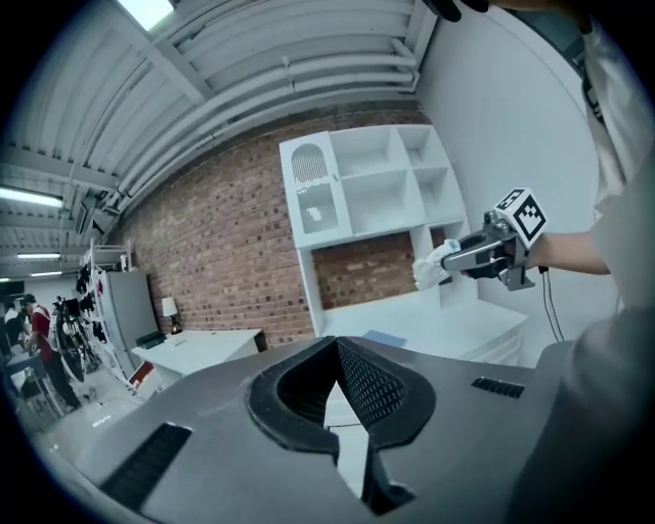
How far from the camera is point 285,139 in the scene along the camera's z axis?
112.1cm

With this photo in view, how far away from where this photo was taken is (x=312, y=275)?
1033 millimetres

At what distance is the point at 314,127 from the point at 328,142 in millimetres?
586

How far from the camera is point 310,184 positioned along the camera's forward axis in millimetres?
792

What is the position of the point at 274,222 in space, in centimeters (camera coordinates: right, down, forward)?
(-44.5, -28.7, 114.6)

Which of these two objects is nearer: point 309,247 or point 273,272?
point 309,247

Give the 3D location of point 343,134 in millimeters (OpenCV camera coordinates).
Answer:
(69, -774, 806)

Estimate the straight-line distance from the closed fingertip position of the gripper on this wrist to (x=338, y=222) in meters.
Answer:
0.720

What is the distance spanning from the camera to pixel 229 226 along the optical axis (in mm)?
1166

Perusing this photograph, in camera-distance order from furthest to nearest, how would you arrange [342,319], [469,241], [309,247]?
[342,319] > [309,247] > [469,241]

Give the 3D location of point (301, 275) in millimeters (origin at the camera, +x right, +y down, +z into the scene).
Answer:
(-231, 124, 1148)

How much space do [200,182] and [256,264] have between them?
107.9cm

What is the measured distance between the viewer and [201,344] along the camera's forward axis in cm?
90.7

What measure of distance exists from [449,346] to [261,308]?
1252mm

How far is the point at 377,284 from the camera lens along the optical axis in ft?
3.663

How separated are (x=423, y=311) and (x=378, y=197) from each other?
32.34 inches

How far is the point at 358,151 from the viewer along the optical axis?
0.991 m

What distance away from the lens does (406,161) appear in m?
0.770

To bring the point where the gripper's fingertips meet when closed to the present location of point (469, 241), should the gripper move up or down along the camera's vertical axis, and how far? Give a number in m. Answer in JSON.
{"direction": "up", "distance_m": 0.088}

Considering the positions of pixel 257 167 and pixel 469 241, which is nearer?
pixel 469 241

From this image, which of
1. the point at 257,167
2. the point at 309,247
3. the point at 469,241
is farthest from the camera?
the point at 257,167

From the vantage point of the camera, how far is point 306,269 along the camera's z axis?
880 mm

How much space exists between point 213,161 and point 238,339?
1.662 metres

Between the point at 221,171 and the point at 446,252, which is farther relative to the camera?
the point at 221,171

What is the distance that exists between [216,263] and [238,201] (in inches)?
22.86

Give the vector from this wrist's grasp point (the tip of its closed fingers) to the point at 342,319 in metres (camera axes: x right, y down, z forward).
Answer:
(0.060, 0.350, 0.880)

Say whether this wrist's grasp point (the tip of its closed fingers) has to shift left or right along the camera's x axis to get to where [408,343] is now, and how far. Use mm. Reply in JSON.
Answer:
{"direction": "right", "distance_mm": 329}
